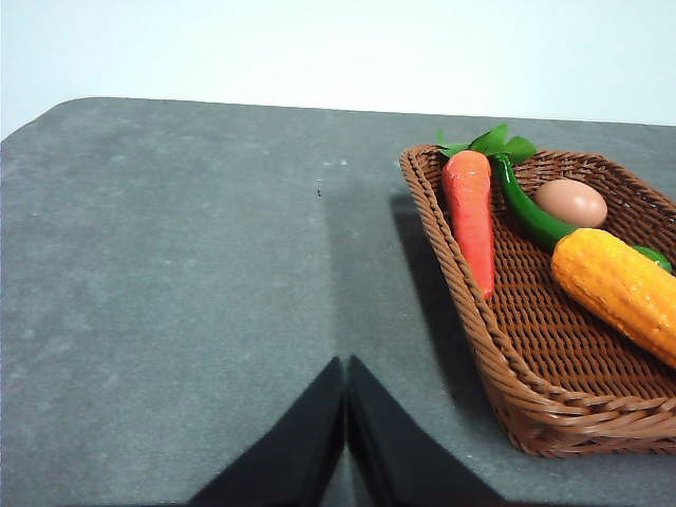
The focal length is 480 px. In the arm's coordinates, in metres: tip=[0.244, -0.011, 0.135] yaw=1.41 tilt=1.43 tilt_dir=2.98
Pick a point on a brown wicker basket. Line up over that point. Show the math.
Brown wicker basket: pixel (618, 404)
Going straight down, the gripper lands: below the image
Gap right in the image: about 0.108 m
Gap up in the image: about 0.045 m
Image right, in the arm's axes = (cos(yaw), sin(yaw)) = (cos(1.41), sin(1.41)) = (0.160, 0.987)
Image up, in the arm's axes = (-sin(yaw), cos(yaw)) = (-0.987, 0.160)
Move = gap right * image right + gap up * image up = 0.108 * (0.160, 0.987) + 0.045 * (-0.987, 0.160) = (-0.027, 0.114) m
Goal = tip + move = (0.244, -0.011) + (-0.027, 0.114) = (0.217, 0.103) m
Distance to move = sqrt((-0.027)^2 + 0.114^2) = 0.117 m
Lined up before moving (within 0.02 m)? 0.117 >= 0.02, so no
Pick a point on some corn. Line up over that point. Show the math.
Corn: pixel (611, 279)
Going straight down, the gripper lands: below the image
Gap right in the image: about 0.163 m
Gap up in the image: about 0.157 m
Image right, in the arm's axes = (cos(yaw), sin(yaw)) = (cos(1.41), sin(1.41)) = (0.160, 0.987)
Image up, in the arm's axes = (-sin(yaw), cos(yaw)) = (-0.987, 0.160)
Move = gap right * image right + gap up * image up = 0.163 * (0.160, 0.987) + 0.157 * (-0.987, 0.160) = (-0.129, 0.186) m
Goal = tip + move = (0.244, -0.011) + (-0.129, 0.186) = (0.115, 0.175) m
Distance to move = sqrt((-0.129)^2 + 0.186^2) = 0.226 m
Lined up before moving (within 0.02 m)? 0.226 >= 0.02, so no
